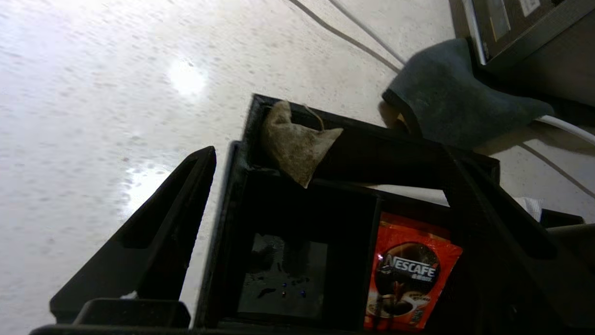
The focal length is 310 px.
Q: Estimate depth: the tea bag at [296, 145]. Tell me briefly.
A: Depth: 153 mm.
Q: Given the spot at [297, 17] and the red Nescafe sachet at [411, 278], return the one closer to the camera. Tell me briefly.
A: The red Nescafe sachet at [411, 278], it seems.
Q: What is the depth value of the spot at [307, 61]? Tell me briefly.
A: Looks like 296 mm.
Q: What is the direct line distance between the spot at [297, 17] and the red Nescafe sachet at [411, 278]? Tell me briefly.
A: Somewhere around 259 mm.
